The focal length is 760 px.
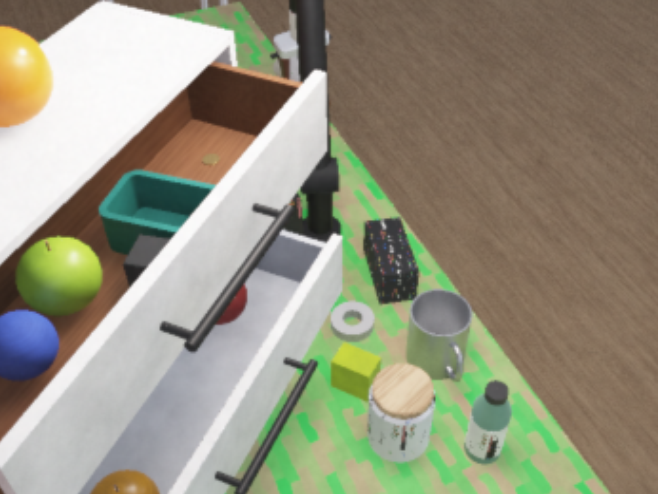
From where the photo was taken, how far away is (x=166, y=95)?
0.702m

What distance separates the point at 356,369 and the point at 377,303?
19.4cm

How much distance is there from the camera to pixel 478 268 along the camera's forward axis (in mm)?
2208

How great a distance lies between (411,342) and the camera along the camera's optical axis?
3.655 feet

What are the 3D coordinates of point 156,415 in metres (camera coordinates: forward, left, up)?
(0.834, 0.186, -0.184)

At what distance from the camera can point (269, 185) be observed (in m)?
0.697

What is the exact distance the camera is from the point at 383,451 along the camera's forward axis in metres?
1.025

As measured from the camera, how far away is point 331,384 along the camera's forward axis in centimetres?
112.6

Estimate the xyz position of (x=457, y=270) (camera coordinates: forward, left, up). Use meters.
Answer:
(2.204, -0.377, -0.070)

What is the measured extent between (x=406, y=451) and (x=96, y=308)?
0.516 meters

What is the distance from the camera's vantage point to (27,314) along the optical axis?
1.934ft

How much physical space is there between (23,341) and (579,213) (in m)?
2.077

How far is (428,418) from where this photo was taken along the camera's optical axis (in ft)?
3.231

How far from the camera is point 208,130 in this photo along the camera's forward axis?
84.0cm

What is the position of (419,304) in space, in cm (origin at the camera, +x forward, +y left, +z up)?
(113.1, -13.6, -8.7)
